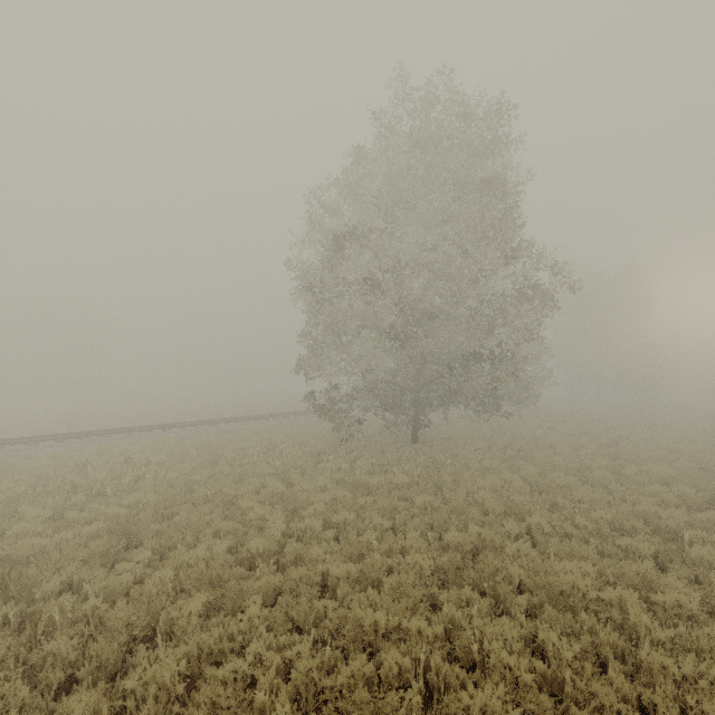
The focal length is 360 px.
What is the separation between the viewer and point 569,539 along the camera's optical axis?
9.05 m

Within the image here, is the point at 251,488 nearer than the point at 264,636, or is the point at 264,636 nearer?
the point at 264,636

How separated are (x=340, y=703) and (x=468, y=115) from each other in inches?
692

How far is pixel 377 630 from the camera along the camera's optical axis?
593 cm

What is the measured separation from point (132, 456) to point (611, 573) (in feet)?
58.6

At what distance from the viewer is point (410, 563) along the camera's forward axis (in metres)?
7.21

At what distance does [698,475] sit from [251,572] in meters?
17.0

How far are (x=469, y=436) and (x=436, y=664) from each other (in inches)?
687

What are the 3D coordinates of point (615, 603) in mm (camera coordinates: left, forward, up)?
(-4291, 5957, -4105)

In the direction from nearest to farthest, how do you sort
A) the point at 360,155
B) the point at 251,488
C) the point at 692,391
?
the point at 251,488, the point at 360,155, the point at 692,391

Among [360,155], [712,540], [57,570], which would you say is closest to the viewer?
[57,570]

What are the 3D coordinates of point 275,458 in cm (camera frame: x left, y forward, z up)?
(384, 1672, -473)

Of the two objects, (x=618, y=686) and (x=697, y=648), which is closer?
(x=618, y=686)

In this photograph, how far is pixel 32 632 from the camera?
203 inches

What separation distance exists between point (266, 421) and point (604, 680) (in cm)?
2606

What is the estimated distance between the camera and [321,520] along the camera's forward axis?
29.2 feet

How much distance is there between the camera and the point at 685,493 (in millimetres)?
11352

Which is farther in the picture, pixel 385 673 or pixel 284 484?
pixel 284 484

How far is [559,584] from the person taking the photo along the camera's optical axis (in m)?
6.34

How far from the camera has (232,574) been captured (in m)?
6.84
